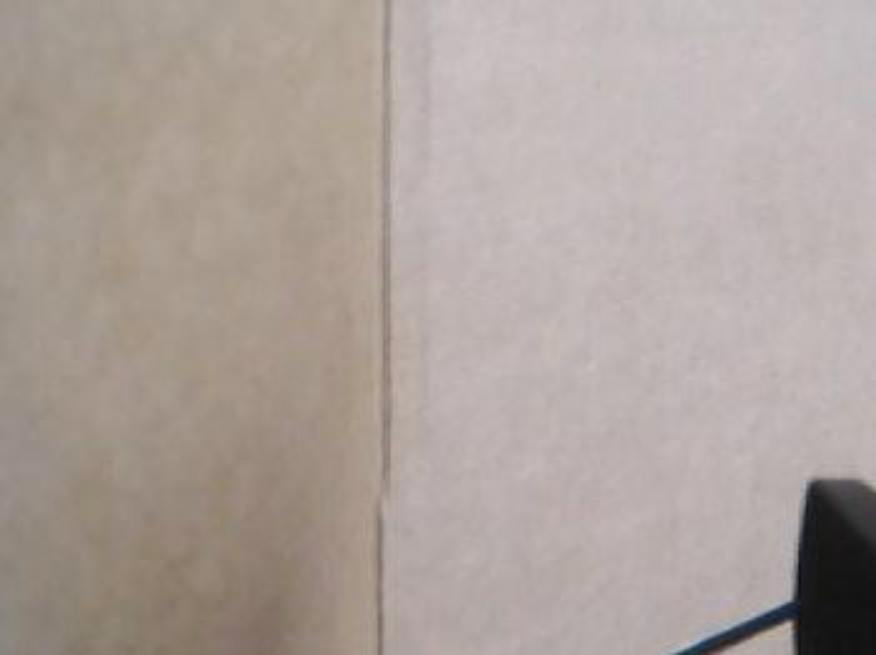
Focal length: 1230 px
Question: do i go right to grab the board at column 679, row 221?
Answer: yes

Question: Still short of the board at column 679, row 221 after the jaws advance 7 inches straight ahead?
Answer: no

